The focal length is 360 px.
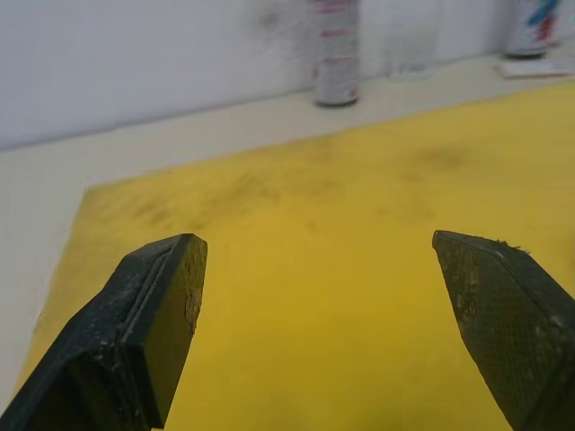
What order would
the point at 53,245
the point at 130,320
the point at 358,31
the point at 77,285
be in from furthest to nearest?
the point at 358,31 → the point at 53,245 → the point at 77,285 → the point at 130,320

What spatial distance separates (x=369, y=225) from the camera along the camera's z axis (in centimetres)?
25.6

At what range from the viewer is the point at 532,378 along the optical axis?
63mm

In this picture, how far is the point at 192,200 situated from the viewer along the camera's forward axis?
0.318m

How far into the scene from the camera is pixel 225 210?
299mm

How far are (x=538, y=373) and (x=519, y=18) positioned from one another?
2.260 ft

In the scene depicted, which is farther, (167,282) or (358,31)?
(358,31)

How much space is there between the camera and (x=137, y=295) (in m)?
0.065

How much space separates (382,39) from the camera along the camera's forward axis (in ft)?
1.889

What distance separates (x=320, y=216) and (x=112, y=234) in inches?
6.70

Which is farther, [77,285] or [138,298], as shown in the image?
[77,285]

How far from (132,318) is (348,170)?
285 millimetres

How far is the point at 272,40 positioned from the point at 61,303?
46.9 centimetres

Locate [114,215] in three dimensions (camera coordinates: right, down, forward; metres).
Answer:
(-0.155, -0.005, 0.316)

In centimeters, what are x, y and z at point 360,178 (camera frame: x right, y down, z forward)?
(6.3, -3.7, 31.3)

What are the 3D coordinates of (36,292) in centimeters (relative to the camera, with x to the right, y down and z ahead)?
(-19.3, 5.5, 27.1)

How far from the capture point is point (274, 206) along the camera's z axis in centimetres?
29.3

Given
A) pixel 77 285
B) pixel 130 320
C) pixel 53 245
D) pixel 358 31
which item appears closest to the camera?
pixel 130 320

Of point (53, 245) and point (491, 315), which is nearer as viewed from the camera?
point (491, 315)

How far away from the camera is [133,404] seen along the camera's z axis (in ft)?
0.203

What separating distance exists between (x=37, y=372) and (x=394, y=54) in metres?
0.622

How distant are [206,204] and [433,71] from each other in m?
0.469

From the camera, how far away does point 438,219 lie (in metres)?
0.251
